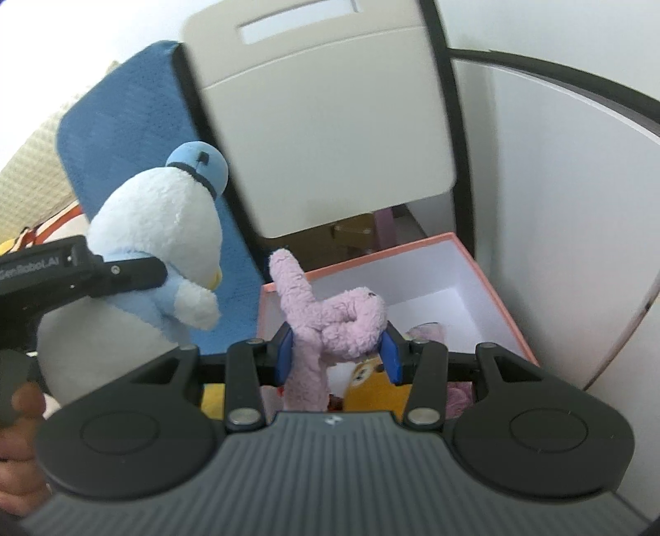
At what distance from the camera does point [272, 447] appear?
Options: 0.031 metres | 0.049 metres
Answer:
0.049 metres
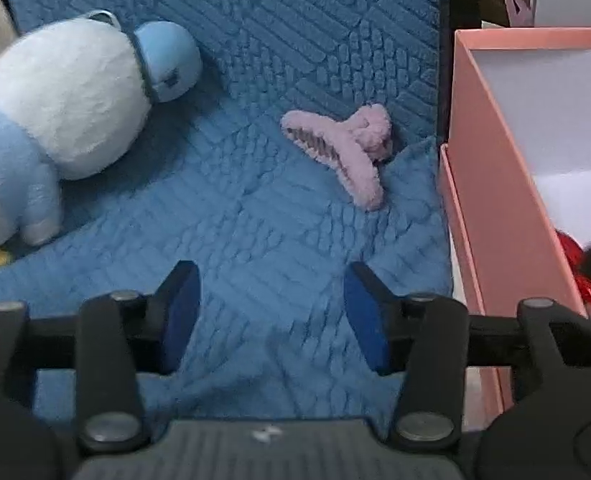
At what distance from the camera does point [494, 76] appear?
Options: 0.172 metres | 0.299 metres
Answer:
0.299 metres
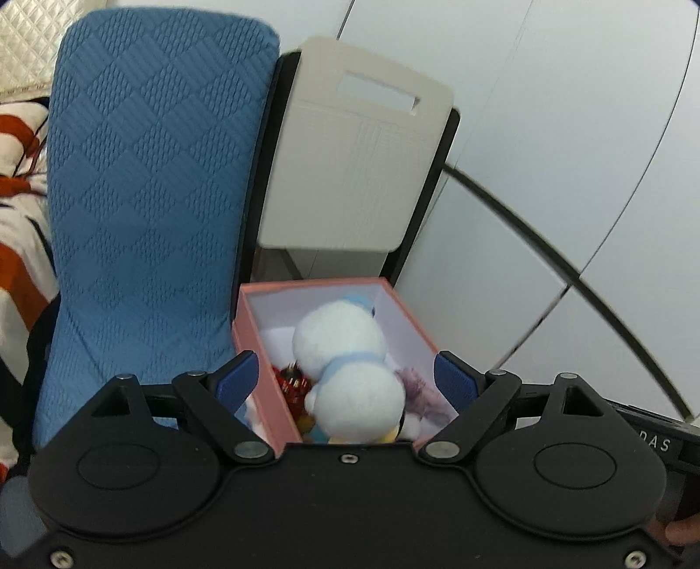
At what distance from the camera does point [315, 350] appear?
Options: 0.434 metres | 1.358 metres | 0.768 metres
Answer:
0.434 metres
